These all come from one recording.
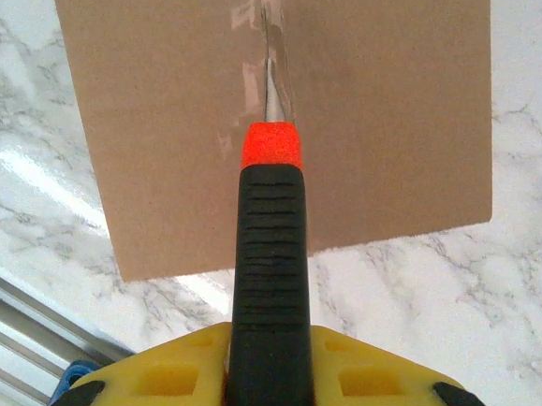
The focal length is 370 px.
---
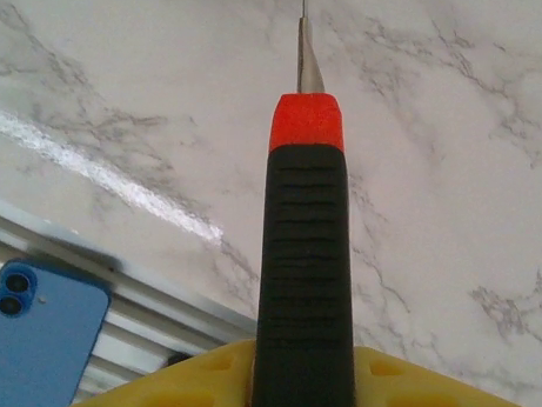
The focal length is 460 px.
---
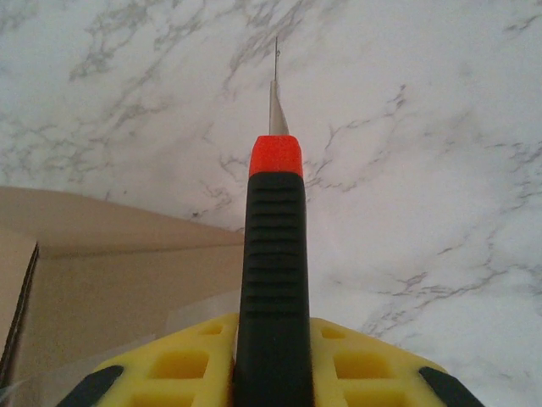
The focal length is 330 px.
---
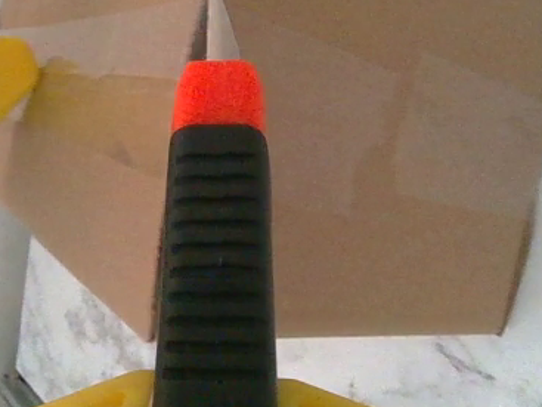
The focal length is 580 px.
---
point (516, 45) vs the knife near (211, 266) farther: Point (516, 45).
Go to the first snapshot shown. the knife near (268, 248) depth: 0.07 meters.
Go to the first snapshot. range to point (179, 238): 0.14 meters.
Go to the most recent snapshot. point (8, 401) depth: 0.77 meters.
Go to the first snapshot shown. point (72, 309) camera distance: 0.30 meters.
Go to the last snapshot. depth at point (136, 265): 0.15 meters.
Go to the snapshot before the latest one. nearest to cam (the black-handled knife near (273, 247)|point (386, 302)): The black-handled knife near (273, 247).
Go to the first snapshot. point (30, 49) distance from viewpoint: 0.26 meters.
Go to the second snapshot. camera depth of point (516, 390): 0.39 meters.
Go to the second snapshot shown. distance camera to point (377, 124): 0.30 meters.
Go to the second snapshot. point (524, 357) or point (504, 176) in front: Point (504, 176).
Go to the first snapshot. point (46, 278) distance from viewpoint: 0.29 meters.
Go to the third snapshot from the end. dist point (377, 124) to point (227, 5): 0.12 meters.
